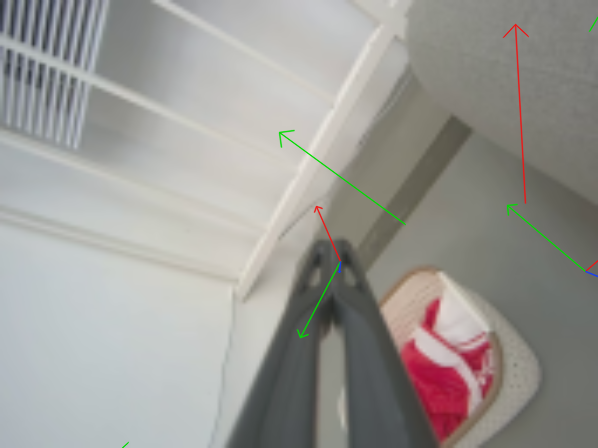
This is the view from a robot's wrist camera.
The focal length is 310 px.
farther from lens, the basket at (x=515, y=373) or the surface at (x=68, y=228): the surface at (x=68, y=228)
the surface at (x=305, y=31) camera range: 0.842 metres
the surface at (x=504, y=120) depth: 0.259 metres
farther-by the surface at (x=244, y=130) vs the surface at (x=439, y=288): 0.471 metres
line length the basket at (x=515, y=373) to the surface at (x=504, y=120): 0.278 metres
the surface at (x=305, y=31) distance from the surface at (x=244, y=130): 0.334 metres
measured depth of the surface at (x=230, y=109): 0.931 metres
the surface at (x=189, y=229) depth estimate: 0.967 metres
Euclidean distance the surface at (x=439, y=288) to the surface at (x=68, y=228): 0.901 metres
